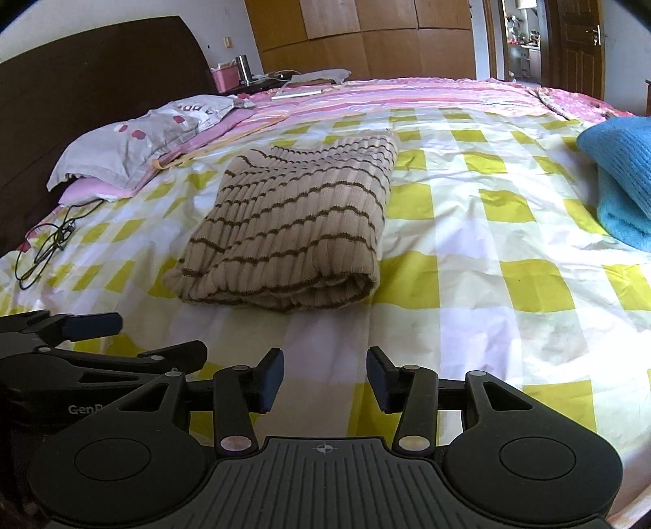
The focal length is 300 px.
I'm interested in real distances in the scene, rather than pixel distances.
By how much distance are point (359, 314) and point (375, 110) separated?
600mm

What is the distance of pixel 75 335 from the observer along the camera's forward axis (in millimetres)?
146

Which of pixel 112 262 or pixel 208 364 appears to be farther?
pixel 112 262

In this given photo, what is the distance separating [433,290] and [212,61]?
1987 millimetres

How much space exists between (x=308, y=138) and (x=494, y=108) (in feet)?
1.59

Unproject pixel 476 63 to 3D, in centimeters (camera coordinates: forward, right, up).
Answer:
(167.1, 114.8, 166.7)

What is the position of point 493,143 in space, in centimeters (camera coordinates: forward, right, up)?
(38.4, 25.8, 21.4)

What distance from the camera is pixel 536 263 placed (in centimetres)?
20.5

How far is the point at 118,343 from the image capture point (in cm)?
22.9

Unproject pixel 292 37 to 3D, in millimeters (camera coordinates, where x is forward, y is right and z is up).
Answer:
(1776, -263, 1881)

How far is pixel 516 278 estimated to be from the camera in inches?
7.84

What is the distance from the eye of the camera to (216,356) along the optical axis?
0.21 metres

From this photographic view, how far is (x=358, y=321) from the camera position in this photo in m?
0.20

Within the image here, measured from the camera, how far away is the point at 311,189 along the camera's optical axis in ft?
0.76

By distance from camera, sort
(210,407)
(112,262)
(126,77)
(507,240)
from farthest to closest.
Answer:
(126,77) > (112,262) > (507,240) > (210,407)

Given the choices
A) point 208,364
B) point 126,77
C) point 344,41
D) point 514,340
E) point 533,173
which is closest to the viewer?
point 514,340

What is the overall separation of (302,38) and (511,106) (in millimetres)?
1955

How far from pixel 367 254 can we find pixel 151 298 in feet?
0.71

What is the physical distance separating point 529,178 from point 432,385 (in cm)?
34.5

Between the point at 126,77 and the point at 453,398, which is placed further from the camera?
the point at 126,77

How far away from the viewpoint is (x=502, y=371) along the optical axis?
6.09 inches

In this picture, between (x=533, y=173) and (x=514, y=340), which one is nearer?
(x=514, y=340)

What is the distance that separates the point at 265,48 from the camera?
1868 mm
